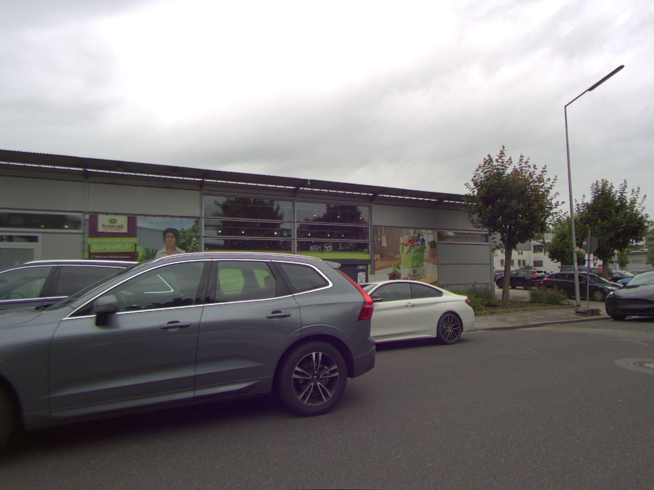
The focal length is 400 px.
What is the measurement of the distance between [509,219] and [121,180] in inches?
602

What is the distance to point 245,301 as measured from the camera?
154 inches

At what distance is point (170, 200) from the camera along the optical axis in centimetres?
1505

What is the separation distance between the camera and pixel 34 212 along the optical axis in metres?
13.3

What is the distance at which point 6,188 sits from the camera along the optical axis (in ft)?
42.8

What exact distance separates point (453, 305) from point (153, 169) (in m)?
11.4

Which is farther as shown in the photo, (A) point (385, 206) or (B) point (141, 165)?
(A) point (385, 206)

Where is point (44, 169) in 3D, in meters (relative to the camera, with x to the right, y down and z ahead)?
(-9.29, -2.39, 13.53)

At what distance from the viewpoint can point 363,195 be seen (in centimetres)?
1853

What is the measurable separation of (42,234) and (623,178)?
28432 mm

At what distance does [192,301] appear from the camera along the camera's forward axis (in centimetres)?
398

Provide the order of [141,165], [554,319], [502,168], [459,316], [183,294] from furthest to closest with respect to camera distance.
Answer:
[502,168], [141,165], [554,319], [459,316], [183,294]

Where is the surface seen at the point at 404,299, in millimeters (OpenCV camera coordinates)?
(1575, 1056, 8116)

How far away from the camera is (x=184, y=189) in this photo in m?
15.3

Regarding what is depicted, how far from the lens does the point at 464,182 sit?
17.5 meters

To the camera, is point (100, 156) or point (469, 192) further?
point (469, 192)

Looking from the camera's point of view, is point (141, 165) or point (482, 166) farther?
point (482, 166)

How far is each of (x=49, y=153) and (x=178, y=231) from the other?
4.47m

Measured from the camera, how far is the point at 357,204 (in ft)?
69.4

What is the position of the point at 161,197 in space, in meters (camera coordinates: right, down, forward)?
(-6.05, -1.68, 14.93)

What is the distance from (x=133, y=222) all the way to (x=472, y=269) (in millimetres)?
16143

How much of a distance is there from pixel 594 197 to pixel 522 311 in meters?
12.9

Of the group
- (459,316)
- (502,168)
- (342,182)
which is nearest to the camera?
(459,316)
